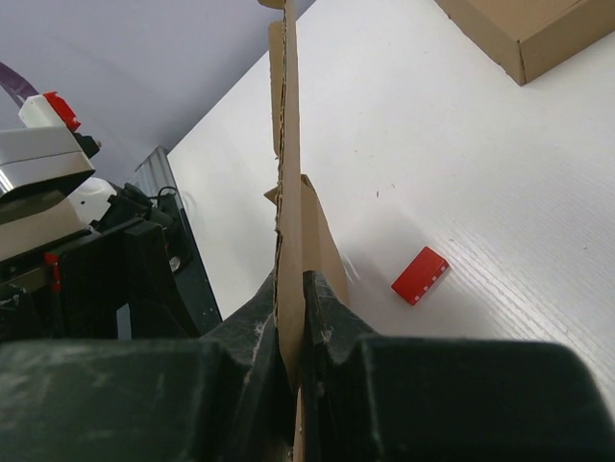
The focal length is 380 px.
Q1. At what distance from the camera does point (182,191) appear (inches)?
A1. Looks like 29.8 in.

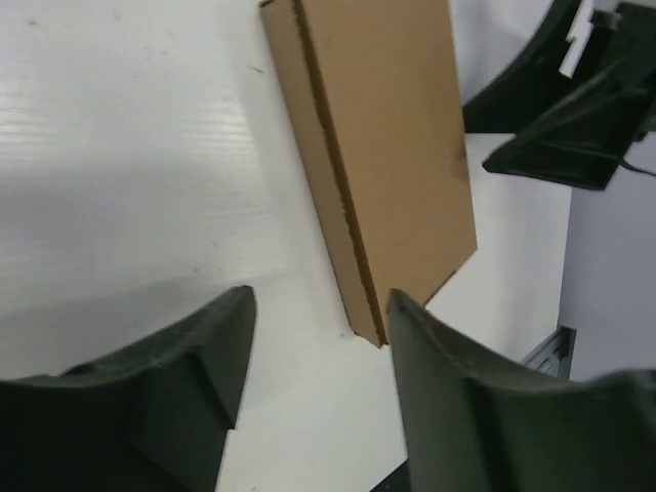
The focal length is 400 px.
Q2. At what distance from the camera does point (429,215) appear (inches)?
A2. Looks like 10.7 in.

